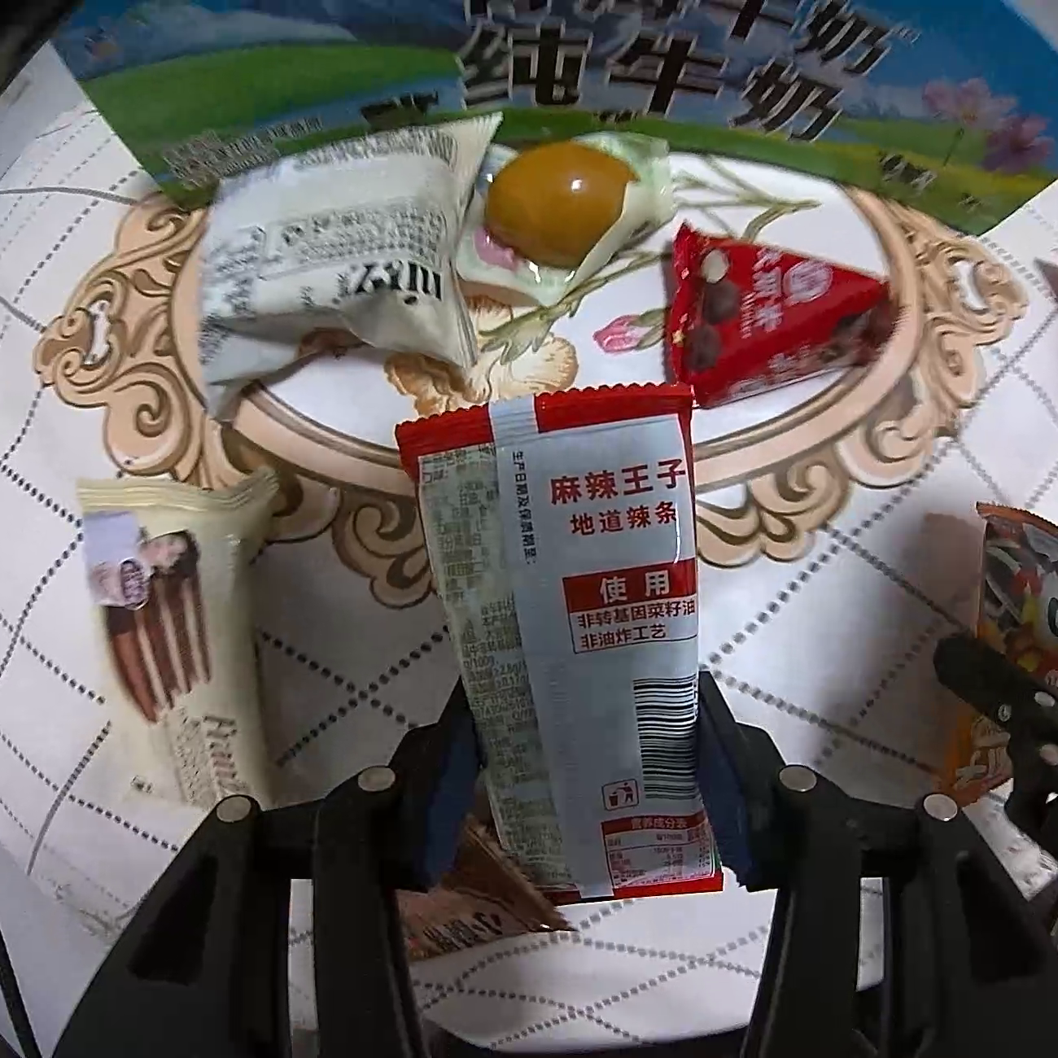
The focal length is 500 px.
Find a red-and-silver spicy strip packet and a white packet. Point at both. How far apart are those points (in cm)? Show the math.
Red-and-silver spicy strip packet: at (580, 619), depth ≈ 9.1 cm
White packet: at (328, 261), depth ≈ 10.3 cm
Gap across the image ≈ 11.1 cm
Depth gap = 10.3 - 9.1 = 1.2 cm
Straight-line distance = √(gap across the image² + depth gap²) = √(11.1² + 1.2²) = 11.2 cm
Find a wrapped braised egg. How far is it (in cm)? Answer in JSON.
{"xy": [556, 204], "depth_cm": 11.6}
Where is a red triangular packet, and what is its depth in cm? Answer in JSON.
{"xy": [767, 318], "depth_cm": 12.3}
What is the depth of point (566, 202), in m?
0.116
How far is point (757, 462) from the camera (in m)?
0.149
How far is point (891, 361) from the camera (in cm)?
14.6
